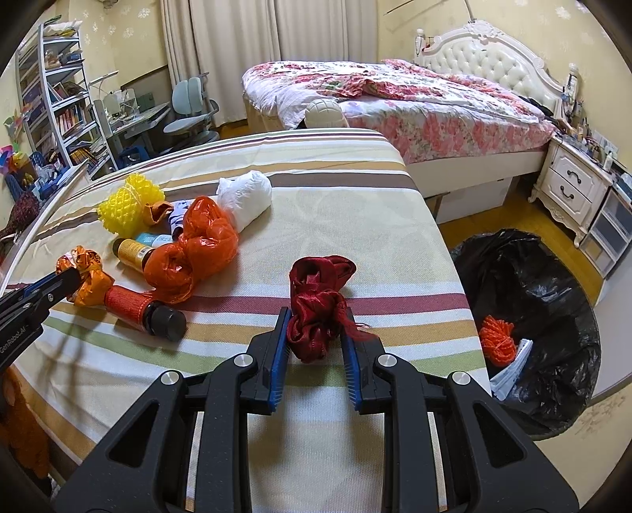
Find the distance between point 318,275 and the camera. A rough figure will do. -> About 5 inches from the camera.
Estimate how far from the lens point 224,85 is. A rough figure will do. -> Approximately 81 inches.
Need the farther of point 410,207 and point 426,103 from the camera. -> Point 426,103 is farther.
Point 410,207 and point 426,103: distance? A rough figure will do. -> It's about 26 inches.
